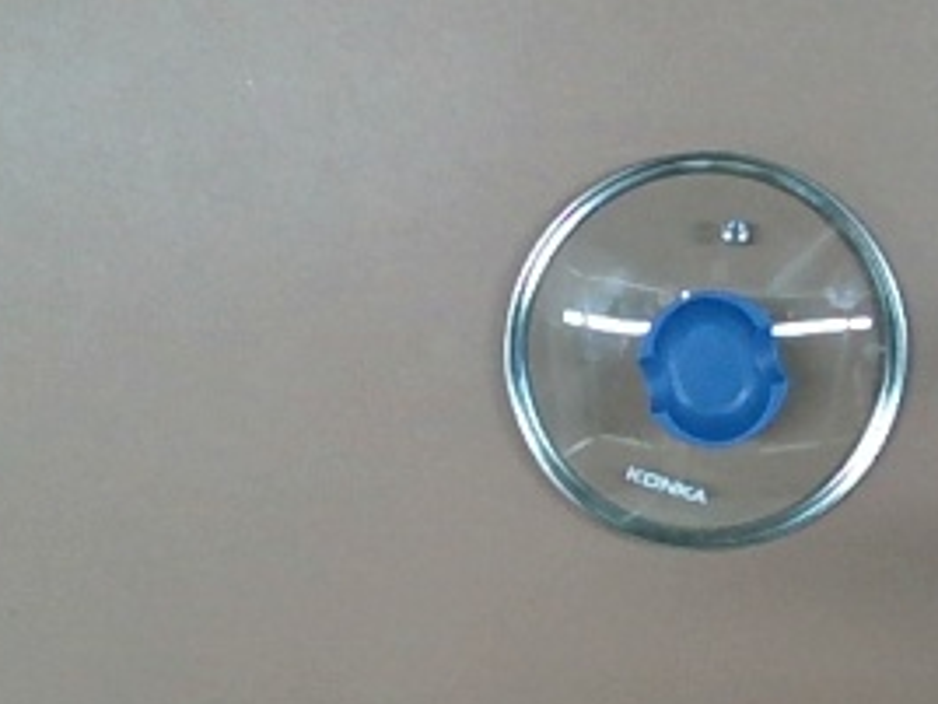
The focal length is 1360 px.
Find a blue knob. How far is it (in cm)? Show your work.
Pixel: (708, 355)
Edge pixels: (694, 297), (730, 443)
Apparent size = sqrt((730 - 694)^2 + (443 - 297)^2) = 150 px
True size: about 6.0 cm
Distance from the camera = focal length * true size / apparent size = 1360 * 6.0 / 150 = 54.4 cm
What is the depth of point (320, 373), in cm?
59.2
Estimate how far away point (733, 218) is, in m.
0.583
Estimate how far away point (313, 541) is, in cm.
60.3
